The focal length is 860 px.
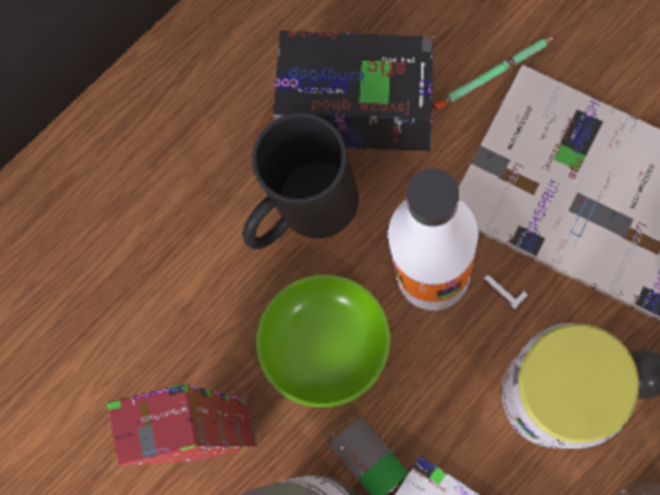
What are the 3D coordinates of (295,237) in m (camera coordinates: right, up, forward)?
(-0.028, 0.008, 0.728)

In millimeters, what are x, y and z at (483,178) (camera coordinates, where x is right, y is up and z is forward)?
(128, 58, 710)

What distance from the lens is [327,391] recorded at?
685mm

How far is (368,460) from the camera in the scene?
647 mm

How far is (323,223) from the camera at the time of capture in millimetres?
682

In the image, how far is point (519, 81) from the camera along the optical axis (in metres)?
0.72

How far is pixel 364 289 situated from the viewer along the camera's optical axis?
2.248 ft

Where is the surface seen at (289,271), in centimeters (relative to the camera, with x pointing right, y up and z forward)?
(-3.2, -2.0, 72.2)

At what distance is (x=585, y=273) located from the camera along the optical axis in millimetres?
681

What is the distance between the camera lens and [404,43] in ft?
2.22

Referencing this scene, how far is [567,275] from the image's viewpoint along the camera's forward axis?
2.262 ft

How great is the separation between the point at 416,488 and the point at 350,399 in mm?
86

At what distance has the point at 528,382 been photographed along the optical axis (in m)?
0.56
